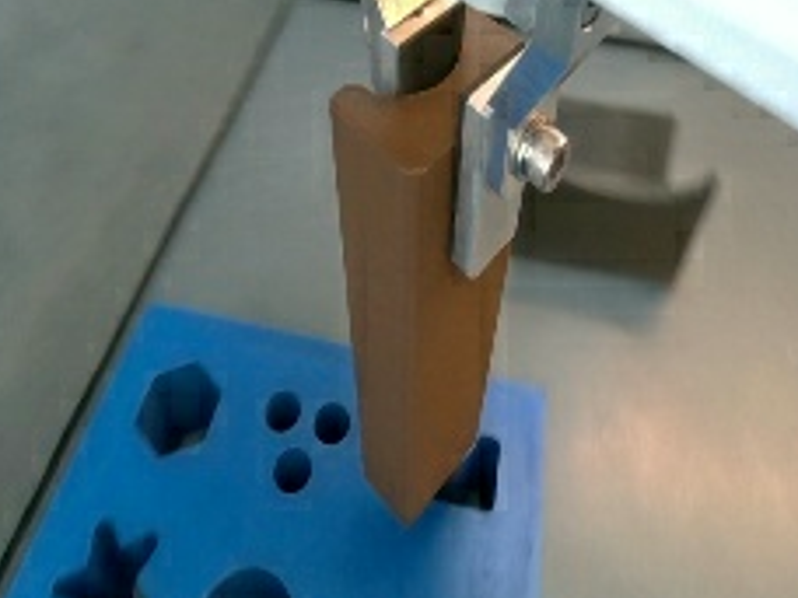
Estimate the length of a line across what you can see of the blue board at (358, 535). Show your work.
Actual size ≈ 23.5 cm
Edge pixels: (40, 535), (540, 535)
Apparent size = 540 - 40 = 500 px
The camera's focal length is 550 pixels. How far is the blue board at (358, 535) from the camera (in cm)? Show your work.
Depth = focal length * actual size / apparent size = 550 * 23.5 / 500 = 25.9 cm
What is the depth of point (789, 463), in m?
0.330
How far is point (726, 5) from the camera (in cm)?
6.6
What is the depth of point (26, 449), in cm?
30.9
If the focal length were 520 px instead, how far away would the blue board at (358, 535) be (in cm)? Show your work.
Depth = focal length * actual size / apparent size = 520 * 23.5 / 500 = 24.4 cm
